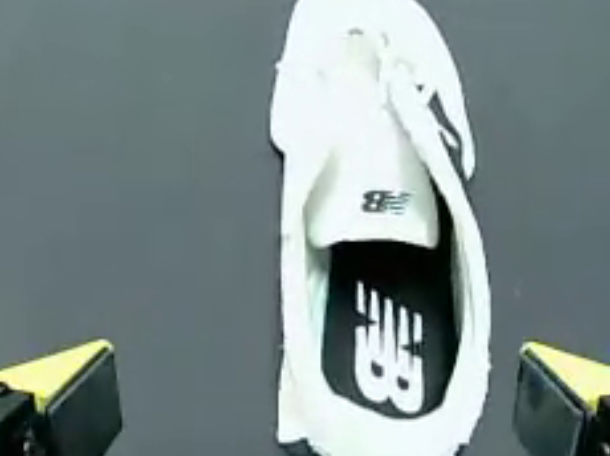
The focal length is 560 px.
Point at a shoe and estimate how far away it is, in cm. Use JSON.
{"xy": [359, 208], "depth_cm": 22.2}
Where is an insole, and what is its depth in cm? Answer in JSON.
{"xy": [388, 353], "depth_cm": 23.2}
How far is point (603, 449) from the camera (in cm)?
6.9
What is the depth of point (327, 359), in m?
0.23
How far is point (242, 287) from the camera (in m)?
0.29
